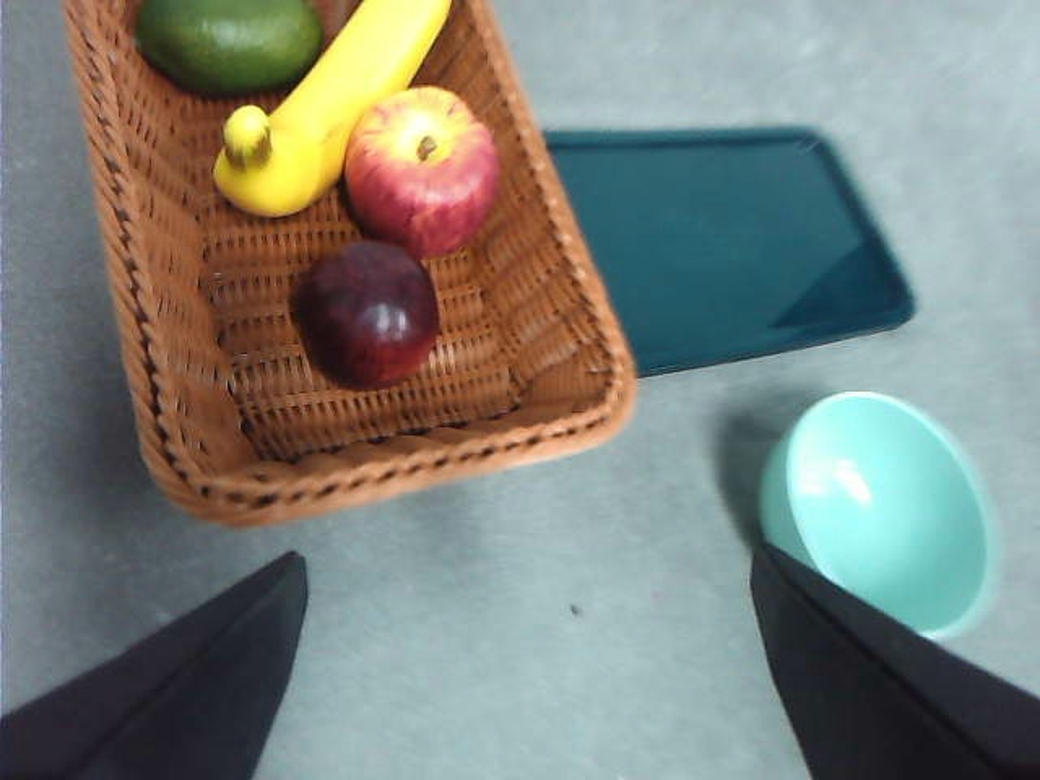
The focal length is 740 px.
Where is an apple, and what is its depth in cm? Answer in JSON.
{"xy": [420, 169], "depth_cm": 31.8}
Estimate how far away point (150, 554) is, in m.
0.29
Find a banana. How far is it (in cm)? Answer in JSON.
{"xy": [280, 161], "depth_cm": 30.0}
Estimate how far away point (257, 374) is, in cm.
32.4
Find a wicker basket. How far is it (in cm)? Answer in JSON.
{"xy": [251, 439], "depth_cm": 31.4}
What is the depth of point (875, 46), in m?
0.62
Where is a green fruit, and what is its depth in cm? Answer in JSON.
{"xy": [218, 47], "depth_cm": 33.7}
